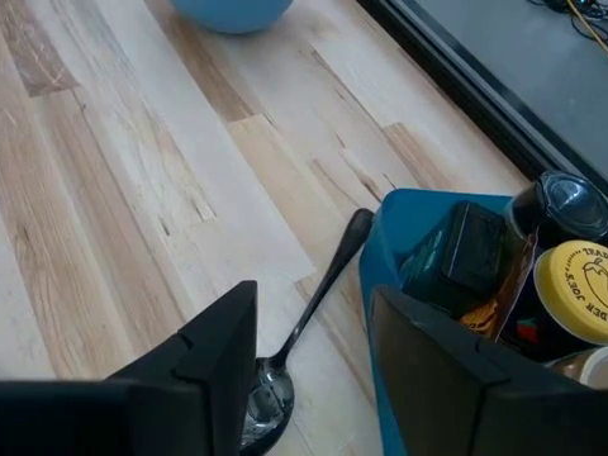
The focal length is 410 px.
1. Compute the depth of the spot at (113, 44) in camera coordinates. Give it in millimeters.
It's roughly 366 millimeters from the lens.
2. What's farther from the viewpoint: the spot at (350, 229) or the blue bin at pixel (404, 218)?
I think the spot at (350, 229).
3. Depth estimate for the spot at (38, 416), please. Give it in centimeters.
Maybe 3.3 centimeters.
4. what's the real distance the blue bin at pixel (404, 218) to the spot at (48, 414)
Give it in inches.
They're about 10.2 inches apart.
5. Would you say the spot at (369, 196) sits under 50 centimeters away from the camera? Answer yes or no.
yes
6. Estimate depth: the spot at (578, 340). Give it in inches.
7.8 inches or so.
